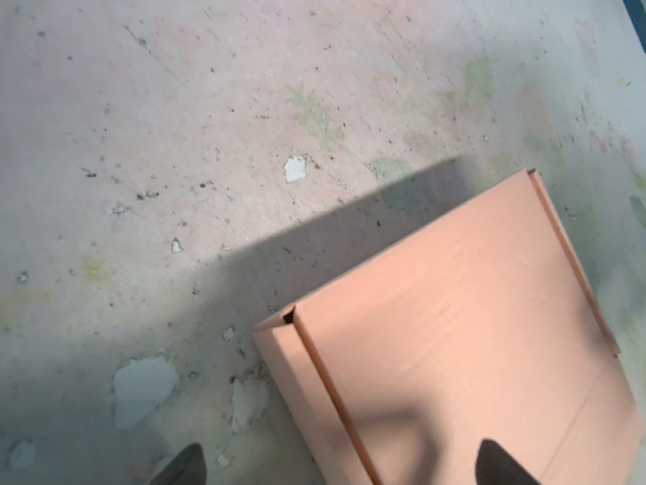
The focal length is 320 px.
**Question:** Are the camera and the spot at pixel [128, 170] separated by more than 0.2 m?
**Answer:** No.

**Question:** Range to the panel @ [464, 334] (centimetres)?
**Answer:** It's about 11.7 cm away.

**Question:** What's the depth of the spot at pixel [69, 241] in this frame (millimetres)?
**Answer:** That's 112 mm.

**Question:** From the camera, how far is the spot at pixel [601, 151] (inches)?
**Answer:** Close to 11.8 in.

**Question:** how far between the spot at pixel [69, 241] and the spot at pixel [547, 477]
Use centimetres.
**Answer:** About 19.3 cm, straight-line.

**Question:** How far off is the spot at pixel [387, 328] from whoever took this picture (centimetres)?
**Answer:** Close to 10.3 cm.

